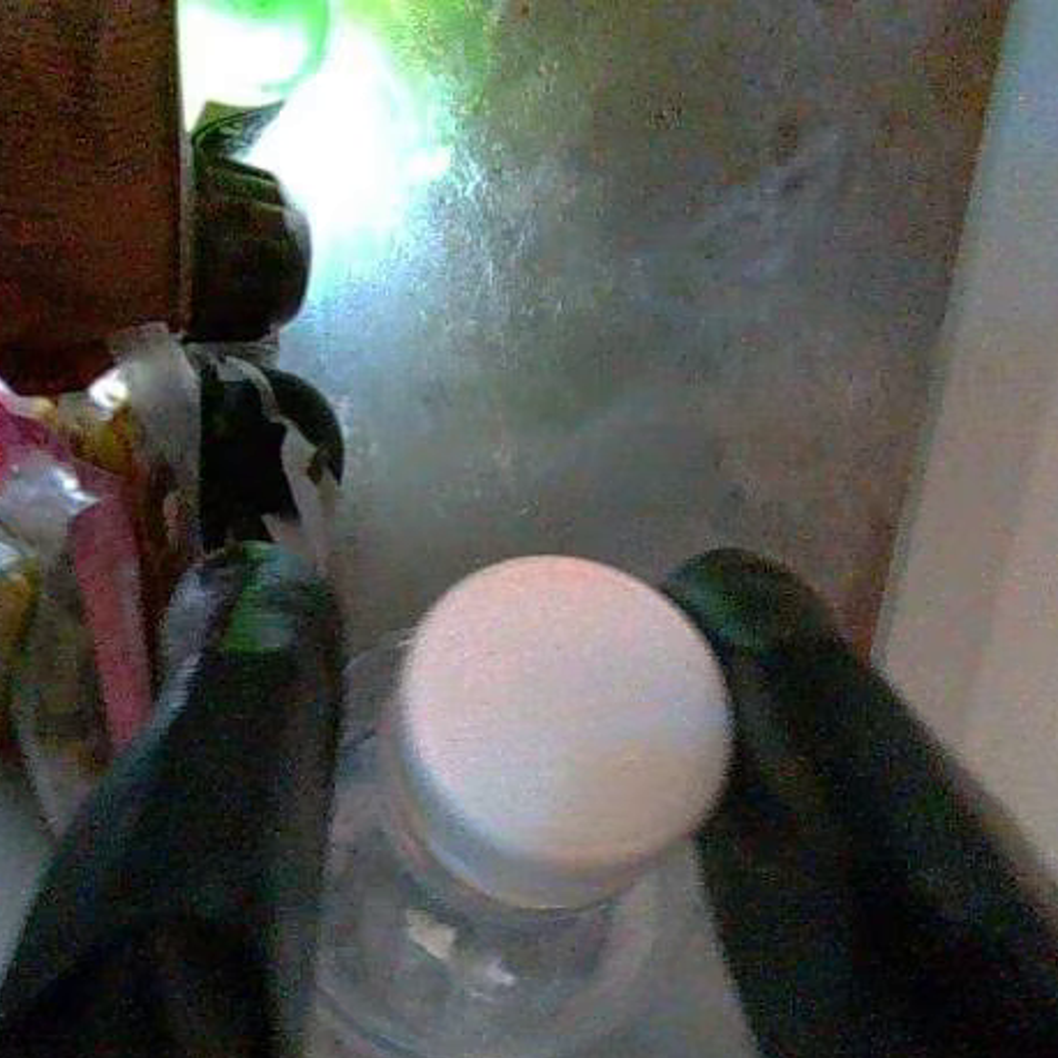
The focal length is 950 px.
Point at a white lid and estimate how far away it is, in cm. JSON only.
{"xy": [557, 721], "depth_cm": 7.9}
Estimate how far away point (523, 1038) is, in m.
0.107
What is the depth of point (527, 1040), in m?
0.107
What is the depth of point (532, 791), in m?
0.076
